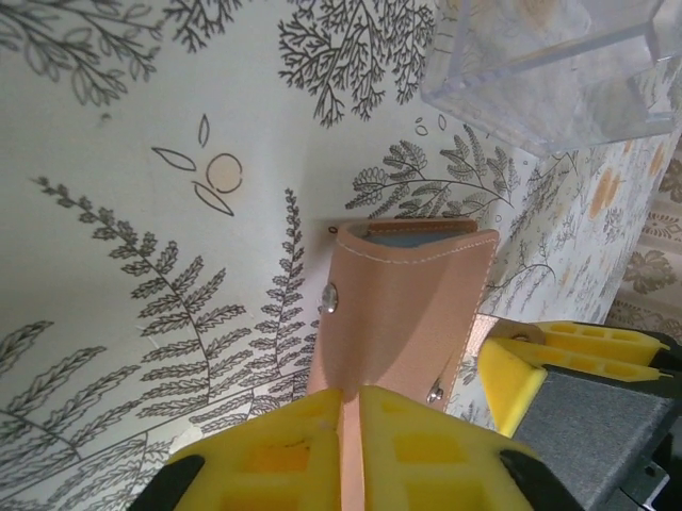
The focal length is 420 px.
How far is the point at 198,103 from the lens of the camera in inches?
2.65

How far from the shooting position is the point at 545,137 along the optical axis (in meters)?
0.175

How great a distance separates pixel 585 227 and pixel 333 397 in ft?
0.962

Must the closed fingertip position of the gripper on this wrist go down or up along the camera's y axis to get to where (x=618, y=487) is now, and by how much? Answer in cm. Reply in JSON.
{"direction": "down", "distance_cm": 4.3}

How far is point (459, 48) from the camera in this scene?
0.109 meters

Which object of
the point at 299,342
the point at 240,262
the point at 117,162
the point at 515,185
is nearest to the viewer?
the point at 117,162

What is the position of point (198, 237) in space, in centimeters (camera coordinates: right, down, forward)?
(-2.7, -0.3, 7.6)

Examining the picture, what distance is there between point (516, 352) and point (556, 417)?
0.087ft

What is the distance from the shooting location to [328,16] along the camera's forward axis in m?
0.080

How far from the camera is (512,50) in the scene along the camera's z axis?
13.3 centimetres

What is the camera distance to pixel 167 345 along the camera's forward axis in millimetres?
78

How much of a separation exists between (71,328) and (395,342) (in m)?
0.071

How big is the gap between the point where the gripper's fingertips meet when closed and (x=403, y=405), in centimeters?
1.7

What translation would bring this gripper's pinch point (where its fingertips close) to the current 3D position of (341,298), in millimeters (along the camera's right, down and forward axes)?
(-3, -24, 3)

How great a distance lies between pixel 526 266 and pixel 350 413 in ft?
0.573

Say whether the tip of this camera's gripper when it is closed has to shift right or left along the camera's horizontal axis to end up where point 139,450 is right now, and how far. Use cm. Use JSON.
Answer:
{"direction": "left", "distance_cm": 4.2}

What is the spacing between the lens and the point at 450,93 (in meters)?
0.109

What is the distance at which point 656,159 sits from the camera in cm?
46.0

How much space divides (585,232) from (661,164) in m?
0.289

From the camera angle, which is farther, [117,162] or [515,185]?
[515,185]

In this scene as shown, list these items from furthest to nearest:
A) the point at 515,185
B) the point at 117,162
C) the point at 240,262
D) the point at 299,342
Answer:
the point at 515,185 → the point at 299,342 → the point at 240,262 → the point at 117,162

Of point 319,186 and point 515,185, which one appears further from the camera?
point 515,185

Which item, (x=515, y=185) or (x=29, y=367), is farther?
(x=515, y=185)

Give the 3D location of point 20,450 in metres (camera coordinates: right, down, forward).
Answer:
(-0.051, 0.031, 0.065)

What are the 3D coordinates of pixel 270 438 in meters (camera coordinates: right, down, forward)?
(-0.013, 0.031, 0.072)

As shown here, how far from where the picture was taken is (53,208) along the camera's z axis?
2.26 inches

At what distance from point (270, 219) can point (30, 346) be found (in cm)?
4.5
